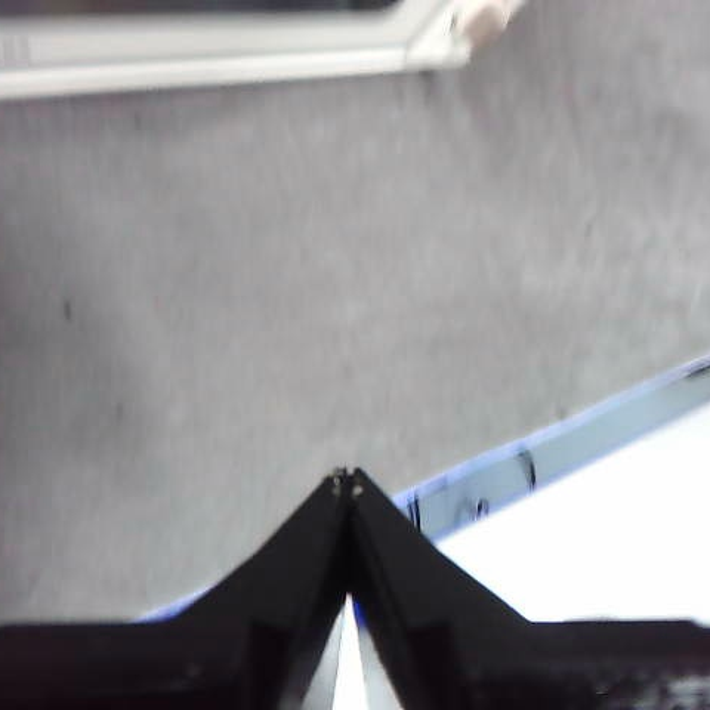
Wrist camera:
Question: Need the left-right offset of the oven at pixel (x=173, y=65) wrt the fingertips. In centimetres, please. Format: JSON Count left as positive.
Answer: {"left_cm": 9.3}

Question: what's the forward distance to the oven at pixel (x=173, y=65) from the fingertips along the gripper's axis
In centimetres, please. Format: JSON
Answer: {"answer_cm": 28.4}

